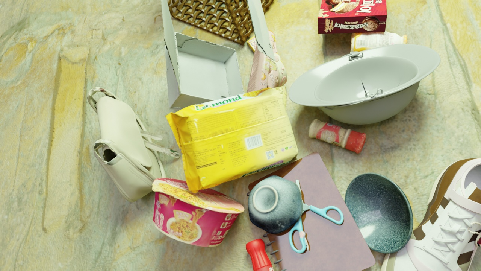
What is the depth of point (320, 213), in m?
0.626
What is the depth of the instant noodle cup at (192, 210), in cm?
65.3
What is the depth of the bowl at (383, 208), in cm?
60.1
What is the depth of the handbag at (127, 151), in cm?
75.1
